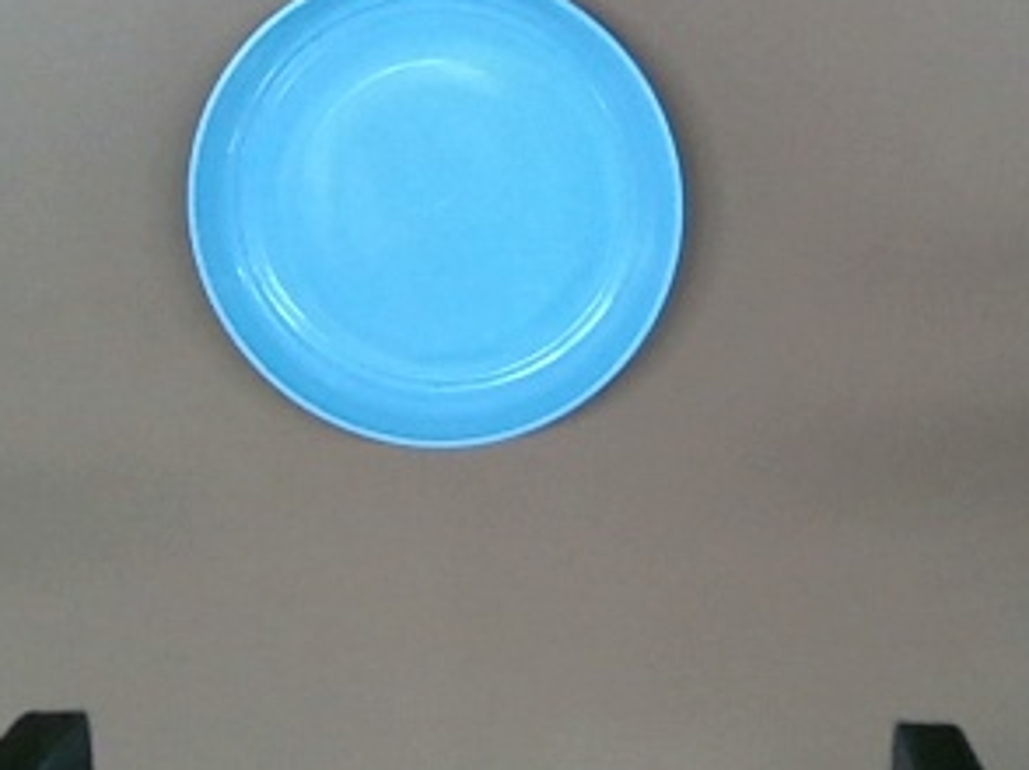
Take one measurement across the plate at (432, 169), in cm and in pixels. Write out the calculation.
Real span ≈ 19.9 cm
Opposite edges: (190, 204), (680, 204)
Span in pixels = 680 - 190 = 490 px
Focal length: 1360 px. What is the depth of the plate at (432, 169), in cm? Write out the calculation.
Distance = focal length × real span / span in pixels = 1360 × 19.9 / 490 = 55.2 cm
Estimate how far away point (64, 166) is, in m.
0.569
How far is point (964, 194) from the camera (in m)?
0.565
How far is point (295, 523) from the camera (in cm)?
59.9
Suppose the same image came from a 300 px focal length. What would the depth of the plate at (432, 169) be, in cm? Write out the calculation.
Distance = focal length × real span / span in pixels = 300 × 19.9 / 490 = 12.2 cm
